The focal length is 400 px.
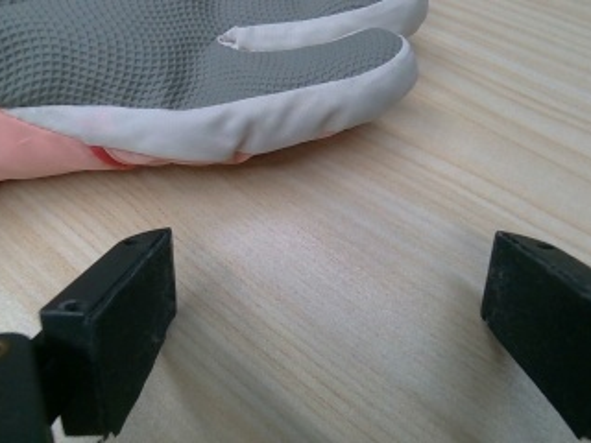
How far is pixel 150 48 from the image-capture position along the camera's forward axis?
0.107 metres

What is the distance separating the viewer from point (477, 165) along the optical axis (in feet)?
0.417

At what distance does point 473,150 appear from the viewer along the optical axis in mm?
130

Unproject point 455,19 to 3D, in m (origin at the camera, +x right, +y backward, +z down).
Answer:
(0.064, -0.162, -0.081)

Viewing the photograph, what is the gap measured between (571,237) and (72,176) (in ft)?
0.494

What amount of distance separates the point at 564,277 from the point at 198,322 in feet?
0.263

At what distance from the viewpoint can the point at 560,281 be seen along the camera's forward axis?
0.068 m

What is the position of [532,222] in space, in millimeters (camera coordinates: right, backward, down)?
(69, -117, 0)

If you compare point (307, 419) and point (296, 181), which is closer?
point (307, 419)

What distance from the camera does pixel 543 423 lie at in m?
0.092

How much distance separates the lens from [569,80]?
0.478ft

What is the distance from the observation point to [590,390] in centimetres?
6.2

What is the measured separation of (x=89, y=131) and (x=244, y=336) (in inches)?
2.62

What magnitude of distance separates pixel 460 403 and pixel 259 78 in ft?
0.315

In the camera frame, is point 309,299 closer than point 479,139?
Yes

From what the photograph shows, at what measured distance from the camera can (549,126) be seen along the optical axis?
0.135m

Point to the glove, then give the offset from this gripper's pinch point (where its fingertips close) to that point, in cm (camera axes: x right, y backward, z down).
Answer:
(178,63), offset (-3.9, 0.3, -5.2)
